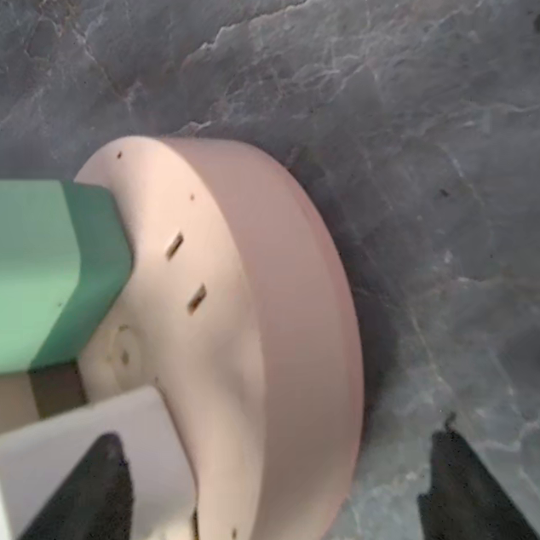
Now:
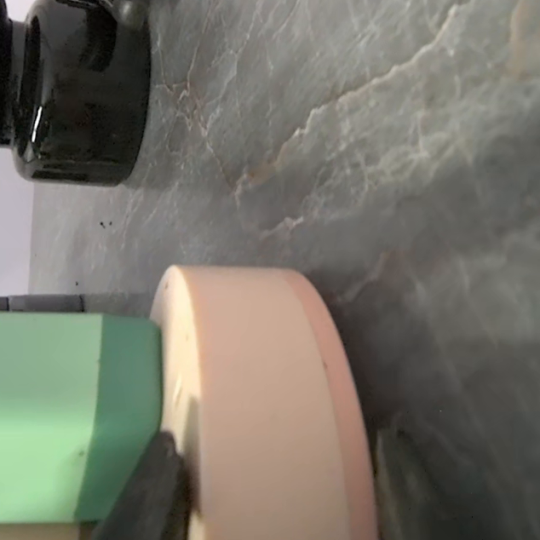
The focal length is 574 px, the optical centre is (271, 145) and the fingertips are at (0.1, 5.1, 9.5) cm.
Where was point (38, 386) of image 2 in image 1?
[15, 245]
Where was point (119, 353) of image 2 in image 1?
[85, 214]
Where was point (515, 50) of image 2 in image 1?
out of view
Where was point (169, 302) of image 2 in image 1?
[130, 169]
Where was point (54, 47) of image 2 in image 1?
out of view
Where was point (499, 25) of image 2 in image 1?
out of view
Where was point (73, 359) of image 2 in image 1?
[46, 219]
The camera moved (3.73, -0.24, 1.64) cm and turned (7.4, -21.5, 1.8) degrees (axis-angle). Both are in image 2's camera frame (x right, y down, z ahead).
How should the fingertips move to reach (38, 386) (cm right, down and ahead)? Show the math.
Same point in image 1: (15, 245)
Lens distortion: small
Corrected for the turn = (15, 245) rotated by (-7.4, 21.5, -1.8) degrees = (246, 316)
Shift in x = 246 - 38 = 208 px
Pixels from centre = 246 - 271 = -25 px
Depth = (focal length * move right - pixels from centre * move ahead) / shift = (574 * 3.73 - (-25) * 1.64) / 208 = (2141.02 - (-41)) / 208 = 2182.02 / 208 = 10.5 cm
Right of the camera ~ -4.3 cm
Down from the camera ~ 4.1 cm
From the fingertips = (right, down, depth) - fingertips = (-4.3, 4.1, 10.5) - (0.1, 5.1, 9.5) = (-4.4, -1.0, 1.0) cm
Between the fingers? maybe
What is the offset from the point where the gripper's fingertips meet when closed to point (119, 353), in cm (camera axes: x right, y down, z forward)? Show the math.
Same point in image 1: (85, 214)
Lens distortion: small
Corrected for the turn = (85, 214) rotated by (-7.4, 21.5, -1.8) degrees = (308, 289)
Shift in x = 308 - 119 = 189 px
Pixels from centre = 308 - 271 = 37 px
Depth = (focal length * move right - pixels from centre * move ahead) / shift = (574 * 3.73 - 37 * 1.64) / 189 = (2141.02 - 60.68) / 189 = 2080.34 / 189 = 11.0 cm
Right of the camera ~ -2.9 cm
Down from the camera ~ 3.7 cm
From the fingertips = (right, down, depth) - fingertips = (-2.9, 3.7, 11.0) - (0.1, 5.1, 9.5) = (-3.0, -1.4, 1.5) cm
Between the fingers? no
